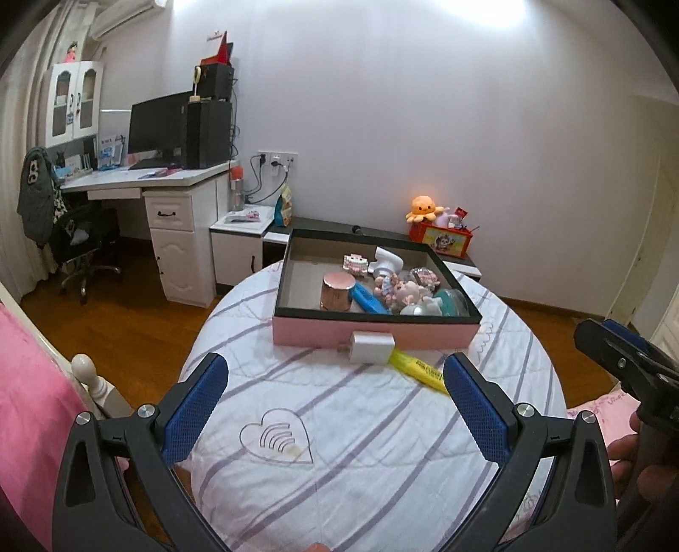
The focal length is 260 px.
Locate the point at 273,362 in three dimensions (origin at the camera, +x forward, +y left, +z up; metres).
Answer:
(0.284, 0.068, -0.095)

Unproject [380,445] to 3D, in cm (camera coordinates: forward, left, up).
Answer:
(21.3, -4.6, -15.9)

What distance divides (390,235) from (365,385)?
4.271ft

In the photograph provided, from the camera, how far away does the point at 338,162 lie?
4.517 ft

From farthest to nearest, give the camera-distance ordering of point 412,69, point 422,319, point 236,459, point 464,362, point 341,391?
point 412,69 > point 422,319 > point 341,391 > point 236,459 > point 464,362

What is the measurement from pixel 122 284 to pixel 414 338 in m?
1.837

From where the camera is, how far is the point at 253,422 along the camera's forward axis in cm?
21.6

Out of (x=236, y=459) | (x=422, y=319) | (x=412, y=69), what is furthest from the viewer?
(x=412, y=69)

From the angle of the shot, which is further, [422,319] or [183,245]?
[183,245]

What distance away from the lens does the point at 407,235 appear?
1548 millimetres

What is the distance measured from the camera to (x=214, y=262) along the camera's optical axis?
1.336 m

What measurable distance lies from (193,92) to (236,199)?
0.693 m

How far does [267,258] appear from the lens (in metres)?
1.323

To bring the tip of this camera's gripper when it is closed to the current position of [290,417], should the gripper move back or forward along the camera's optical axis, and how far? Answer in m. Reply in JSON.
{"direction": "forward", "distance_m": 0.098}

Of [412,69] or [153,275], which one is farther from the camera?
[153,275]

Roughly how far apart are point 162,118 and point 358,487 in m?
1.810

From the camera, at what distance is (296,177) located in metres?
1.436

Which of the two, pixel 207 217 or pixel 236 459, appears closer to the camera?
pixel 236 459

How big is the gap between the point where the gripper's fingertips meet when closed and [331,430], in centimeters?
14.3

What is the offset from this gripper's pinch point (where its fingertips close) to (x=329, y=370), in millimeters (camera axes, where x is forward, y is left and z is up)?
(157, 5, -70)

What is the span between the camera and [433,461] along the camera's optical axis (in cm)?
19.6

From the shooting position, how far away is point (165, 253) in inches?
45.30

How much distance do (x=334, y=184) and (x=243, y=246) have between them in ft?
2.046

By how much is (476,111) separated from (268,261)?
1.474 metres

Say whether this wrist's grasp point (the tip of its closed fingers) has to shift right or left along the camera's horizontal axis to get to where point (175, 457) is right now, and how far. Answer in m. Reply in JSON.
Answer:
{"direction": "left", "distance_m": 0.049}

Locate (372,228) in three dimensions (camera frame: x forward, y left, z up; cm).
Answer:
(154.8, -23.6, 30.9)

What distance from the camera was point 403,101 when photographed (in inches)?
45.49
